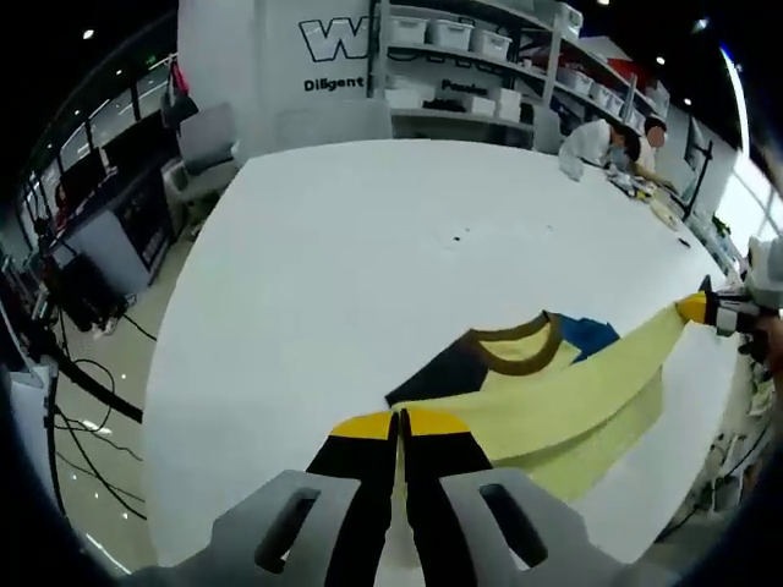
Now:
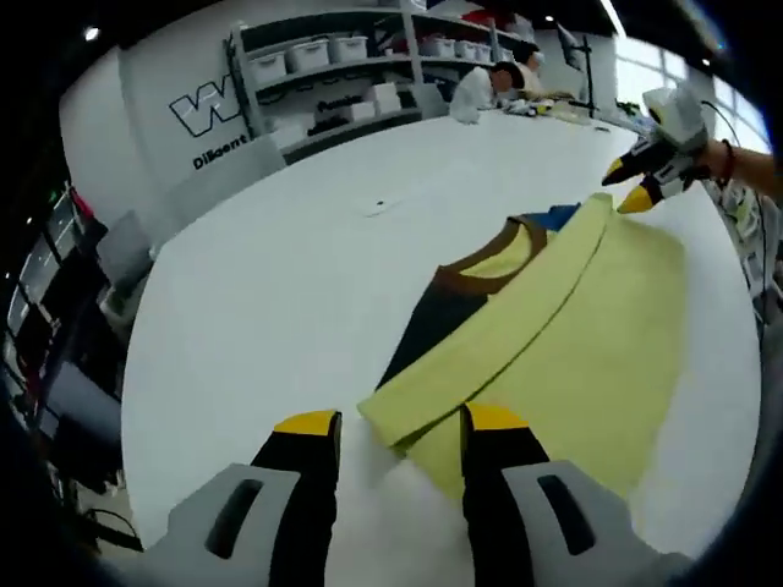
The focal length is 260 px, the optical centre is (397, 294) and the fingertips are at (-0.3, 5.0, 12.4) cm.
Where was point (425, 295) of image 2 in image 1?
[449, 348]
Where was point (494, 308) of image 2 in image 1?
[490, 400]
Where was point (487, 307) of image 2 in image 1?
[485, 393]
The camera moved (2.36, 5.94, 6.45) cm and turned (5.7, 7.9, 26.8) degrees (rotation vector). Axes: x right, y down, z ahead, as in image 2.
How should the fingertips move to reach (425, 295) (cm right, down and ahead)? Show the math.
Match in image 1: (449, 348)
Lens distortion: small
Without the rotation = (449, 348) rotated by (-5.7, -7.9, -26.8) degrees = (439, 352)
Parallax in y = 352 - 295 = 57 px
Pixels from centre = 352 - 294 = 58 px
Depth = (focal length × move down - pixels from centre × move ahead) / parallax = (260 × 5.94 - 58 × 6.45) / 57 = (1544.4 - 374.1) / 57 = 1170.3 / 57 = 20.5 cm
Right of the camera = (x - centre x) × depth / focal length = (425 - 397) × 20.5 / 260 = 2.2 cm
Down from the camera = (y - centre y) × depth / focal length = (295 - 294) × 20.5 / 260 = 0.1 cm
From the fingertips = (right, down, depth) - fingertips = (2.2, 0.1, 20.5) - (-0.3, 5.0, 12.4) = (2.5, -4.9, 8.1) cm
Between the fingers? no
